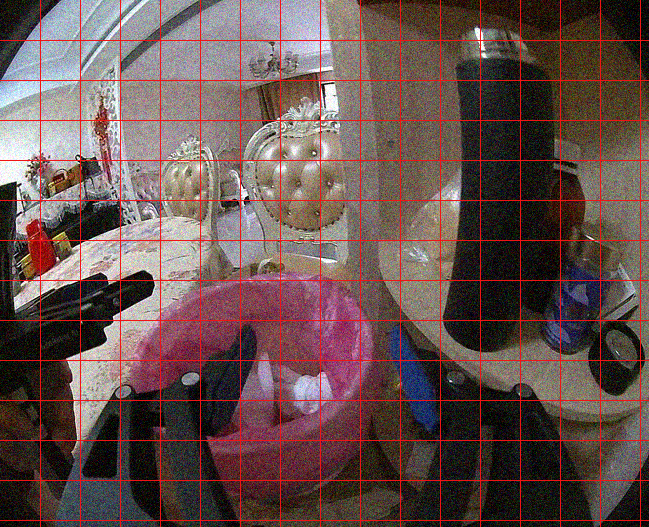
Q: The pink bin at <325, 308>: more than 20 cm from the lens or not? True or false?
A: True.
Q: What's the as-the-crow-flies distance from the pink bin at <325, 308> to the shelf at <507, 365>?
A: 19.3 cm.
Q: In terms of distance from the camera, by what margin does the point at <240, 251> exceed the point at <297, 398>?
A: 242.1 cm.
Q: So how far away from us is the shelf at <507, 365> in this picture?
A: 13.8 cm.
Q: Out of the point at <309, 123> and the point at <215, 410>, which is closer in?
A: The point at <215, 410>.
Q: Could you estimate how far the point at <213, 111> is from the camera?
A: 381.6 cm.
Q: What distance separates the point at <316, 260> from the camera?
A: 91.3 cm.
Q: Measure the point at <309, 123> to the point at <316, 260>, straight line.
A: 53.8 cm.
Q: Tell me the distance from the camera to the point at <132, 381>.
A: 15.8 cm.
